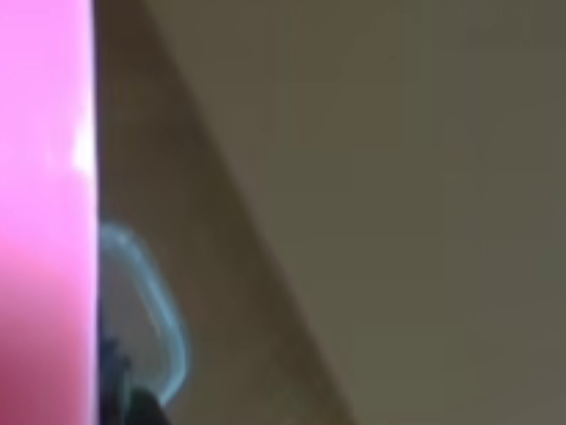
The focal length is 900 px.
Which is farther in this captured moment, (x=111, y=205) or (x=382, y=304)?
(x=382, y=304)

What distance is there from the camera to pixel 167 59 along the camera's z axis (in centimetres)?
98.6

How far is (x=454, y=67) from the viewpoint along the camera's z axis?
935 millimetres

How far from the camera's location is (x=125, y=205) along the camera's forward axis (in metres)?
0.76

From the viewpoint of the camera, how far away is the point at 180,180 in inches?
34.66

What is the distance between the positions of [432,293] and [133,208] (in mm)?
362

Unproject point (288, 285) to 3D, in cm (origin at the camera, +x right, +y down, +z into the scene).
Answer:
(0.1, 7.8, 101.2)

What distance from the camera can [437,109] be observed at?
0.95 metres

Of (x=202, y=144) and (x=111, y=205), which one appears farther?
(x=202, y=144)

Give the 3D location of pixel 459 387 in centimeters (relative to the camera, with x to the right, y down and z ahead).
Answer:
(17.4, 17.8, 100.8)

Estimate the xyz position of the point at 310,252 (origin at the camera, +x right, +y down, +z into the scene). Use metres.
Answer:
(0.025, 0.042, 1.019)

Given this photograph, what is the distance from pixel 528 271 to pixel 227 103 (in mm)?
349

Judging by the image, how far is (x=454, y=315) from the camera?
39.06 inches

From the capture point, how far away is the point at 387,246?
0.99m

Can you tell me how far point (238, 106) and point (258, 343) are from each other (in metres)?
0.27

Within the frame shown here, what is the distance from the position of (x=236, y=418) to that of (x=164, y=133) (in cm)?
28.4

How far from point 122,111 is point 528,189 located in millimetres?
404

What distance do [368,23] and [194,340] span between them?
15.16 inches

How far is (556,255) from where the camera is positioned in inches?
37.45

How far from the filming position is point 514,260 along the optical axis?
37.91 inches
